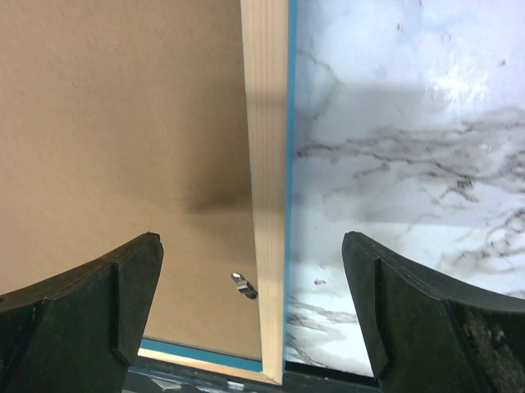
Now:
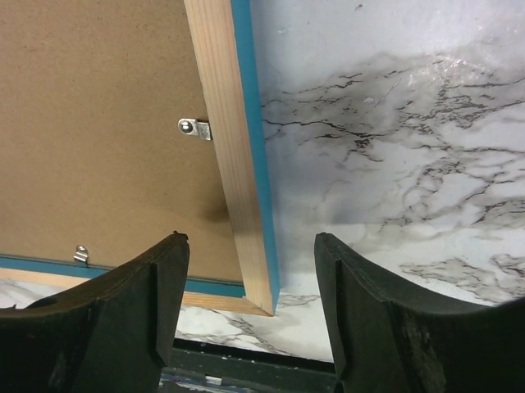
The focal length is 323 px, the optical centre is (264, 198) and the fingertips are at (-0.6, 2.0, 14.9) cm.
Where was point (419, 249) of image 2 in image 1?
[488, 280]
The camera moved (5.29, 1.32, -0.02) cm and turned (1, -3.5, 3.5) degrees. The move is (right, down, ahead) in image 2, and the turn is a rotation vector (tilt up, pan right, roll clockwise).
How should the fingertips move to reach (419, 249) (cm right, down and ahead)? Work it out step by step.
In image 1: (488, 280)
Lens distortion: small
With the camera's turn undone = (488, 280) rotated by (-1, 3.5, -3.5) degrees = (525, 275)
Shift in x = 525 − 419 = 106 px
Pixels from centre = 525 − 264 = 261 px
Depth = (focal length × move right − pixels from centre × move ahead) ÷ shift = (323 × 5.29 − 261 × (-0.02)) ÷ 106 = (1708.67 − (-5.22)) ÷ 106 = 1713.89 ÷ 106 = 16.2 cm
Right of the camera = (x − centre x) × depth ÷ focal length = (419 − 264) × 16.2 ÷ 323 = 7.8 cm
Down from the camera = (y − centre y) × depth ÷ focal length = (249 − 198) × 16.2 ÷ 323 = 2.6 cm
Offset = (right, down, depth) − fingertips = (7.8, 2.6, 16.2) − (-0.6, 2.0, 14.9) = (8.4, 0.6, 1.3) cm
Would the fingertips close on that exact spot? no
